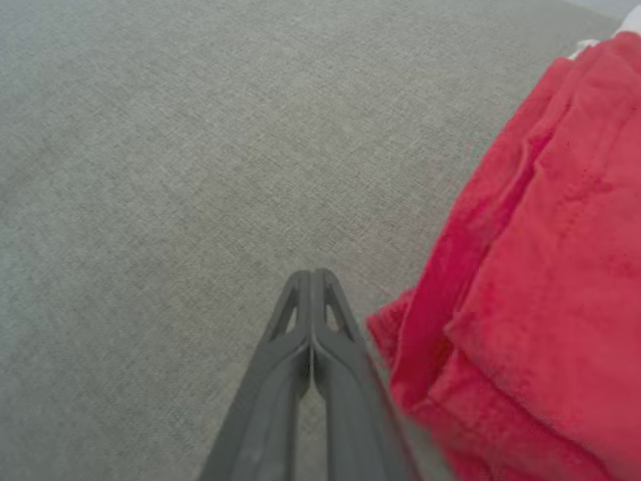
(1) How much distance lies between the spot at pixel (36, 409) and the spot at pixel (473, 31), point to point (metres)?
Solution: 0.279 m.
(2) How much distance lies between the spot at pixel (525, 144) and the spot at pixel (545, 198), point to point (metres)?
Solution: 0.018 m.
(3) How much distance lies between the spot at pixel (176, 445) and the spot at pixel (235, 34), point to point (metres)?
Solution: 0.216 m.
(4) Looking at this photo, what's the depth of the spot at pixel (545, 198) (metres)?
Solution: 0.103 m.
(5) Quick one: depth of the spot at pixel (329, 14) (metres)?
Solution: 0.246 m.
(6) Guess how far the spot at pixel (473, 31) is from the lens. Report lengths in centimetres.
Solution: 23.4 cm.
